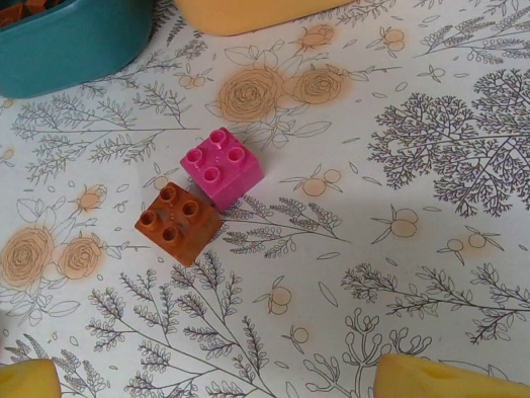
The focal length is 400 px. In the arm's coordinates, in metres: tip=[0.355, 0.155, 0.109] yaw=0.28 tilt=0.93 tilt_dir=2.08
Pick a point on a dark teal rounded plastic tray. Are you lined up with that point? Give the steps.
Dark teal rounded plastic tray: pixel (64, 47)
Where the gripper would land if lowered straight down: (278, 396)
Gap right in the picture ≈ -0.111 m
Gap up in the picture ≈ 0.206 m
Picture right, in the arm's axes = (cos(yaw), sin(yaw)) = (cos(0.28), sin(0.28)) = (0.961, 0.276)
Picture up, in the arm's axes = (-sin(yaw), cos(yaw)) = (-0.276, 0.961)
Move = gap right × picture right + gap up × picture up = -0.111 × (0.961, 0.276) + 0.206 × (-0.276, 0.961) = (-0.164, 0.167) m
Goal = tip + move = (0.355, 0.155) + (-0.164, 0.167) = (0.191, 0.322) m
Length of the move = √((-0.164)² + 0.167²) = 0.234 m
Lined up (within 0.02 m)? 0.234 ≥ 0.02, so no
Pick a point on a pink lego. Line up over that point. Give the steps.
Pink lego: pixel (222, 166)
Where the gripper would land if lowered straight down: (278, 396)
Gap right in the picture ≈ -0.016 m
Gap up in the picture ≈ 0.110 m
Picture right, in the arm's axes = (cos(yaw), sin(yaw)) = (cos(0.28), sin(0.28)) = (0.961, 0.276)
Picture up, in the arm's axes = (-sin(yaw), cos(yaw)) = (-0.276, 0.961)
Move = gap right × picture right + gap up × picture up = -0.016 × (0.961, 0.276) + 0.110 × (-0.276, 0.961) = (-0.046, 0.101) m
Goal = tip + move = (0.355, 0.155) + (-0.046, 0.101) = (0.309, 0.256) m
Length of the move = √((-0.046)² + 0.101²) = 0.111 m
Lined up to begin with (within 0.02 m)? 0.111 ≥ 0.02, so no
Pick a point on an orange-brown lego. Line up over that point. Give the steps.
Orange-brown lego: pixel (179, 222)
Where the gripper would land if lowered straight down: (278, 396)
Gap right in the picture ≈ -0.040 m
Gap up in the picture ≈ 0.082 m
Picture right, in the arm's axes = (cos(yaw), sin(yaw)) = (cos(0.28), sin(0.28)) = (0.961, 0.276)
Picture up, in the arm's axes = (-sin(yaw), cos(yaw)) = (-0.276, 0.961)
Move = gap right × picture right + gap up × picture up = -0.040 × (0.961, 0.276) + 0.082 × (-0.276, 0.961) = (-0.061, 0.068) m
Goal = tip + move = (0.355, 0.155) + (-0.061, 0.068) = (0.294, 0.223) m
Length of the move = √((-0.061)² + 0.068²) = 0.091 m
Lined up to begin with (within 0.02 m)? 0.091 ≥ 0.02, so no
